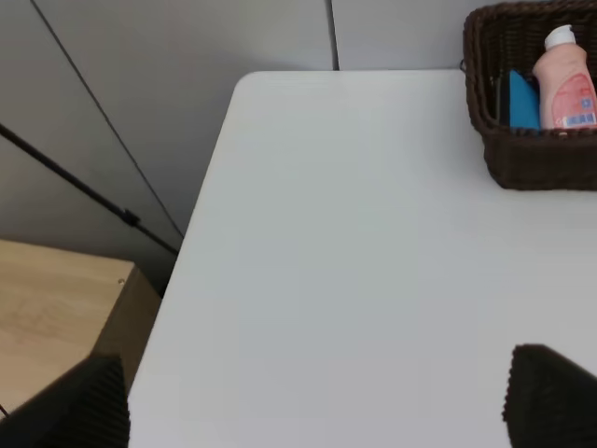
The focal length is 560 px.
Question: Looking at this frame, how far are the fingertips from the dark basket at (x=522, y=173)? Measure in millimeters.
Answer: It measures 448 mm.

